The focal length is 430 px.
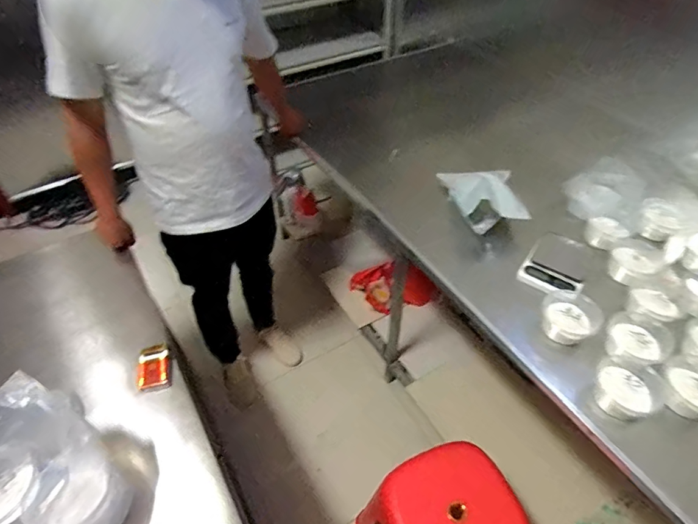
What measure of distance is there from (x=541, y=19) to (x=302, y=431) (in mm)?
2140

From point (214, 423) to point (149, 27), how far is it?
1366 mm

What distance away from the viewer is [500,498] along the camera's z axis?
1.060 m

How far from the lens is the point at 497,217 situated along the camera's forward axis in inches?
43.90

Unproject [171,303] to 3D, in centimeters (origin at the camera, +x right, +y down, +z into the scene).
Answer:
(-59.2, 13.9, 142.3)

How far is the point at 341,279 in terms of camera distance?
6.403 feet

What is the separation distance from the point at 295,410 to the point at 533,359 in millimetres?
1184

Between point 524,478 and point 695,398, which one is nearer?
point 695,398

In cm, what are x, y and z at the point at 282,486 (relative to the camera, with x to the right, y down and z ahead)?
(-26.4, 89.0, 169.0)

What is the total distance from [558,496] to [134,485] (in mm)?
1416

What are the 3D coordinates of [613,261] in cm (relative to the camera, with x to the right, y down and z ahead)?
(63.8, -0.1, 102.8)

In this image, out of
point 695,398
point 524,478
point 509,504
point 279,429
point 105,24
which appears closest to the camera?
point 695,398

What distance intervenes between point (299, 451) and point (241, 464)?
10.76 inches

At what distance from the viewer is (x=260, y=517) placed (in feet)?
5.313

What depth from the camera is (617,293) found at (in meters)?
1.026

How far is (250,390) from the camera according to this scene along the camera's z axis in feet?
5.699

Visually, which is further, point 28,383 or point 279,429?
point 279,429

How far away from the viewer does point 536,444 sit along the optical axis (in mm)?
1602

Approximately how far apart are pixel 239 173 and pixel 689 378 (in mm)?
1058

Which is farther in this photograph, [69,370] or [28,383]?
[69,370]

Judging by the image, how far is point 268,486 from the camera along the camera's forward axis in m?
1.674

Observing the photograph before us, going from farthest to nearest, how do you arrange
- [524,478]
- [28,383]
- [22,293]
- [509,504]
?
1. [524,478]
2. [22,293]
3. [509,504]
4. [28,383]

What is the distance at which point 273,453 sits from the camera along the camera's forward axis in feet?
5.673
